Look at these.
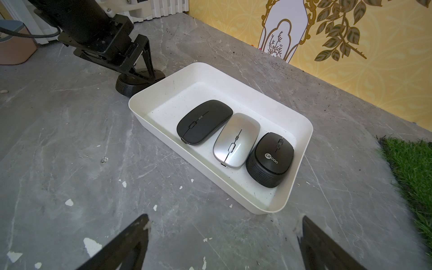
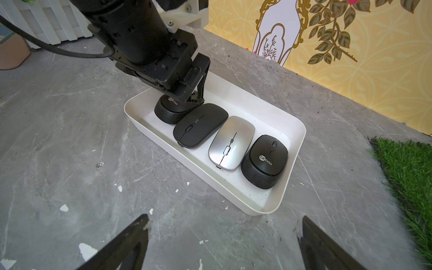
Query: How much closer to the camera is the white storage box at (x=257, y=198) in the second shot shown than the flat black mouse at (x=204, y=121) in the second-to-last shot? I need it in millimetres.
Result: 43 mm
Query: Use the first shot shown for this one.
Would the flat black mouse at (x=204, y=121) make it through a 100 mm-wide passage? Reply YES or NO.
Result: YES
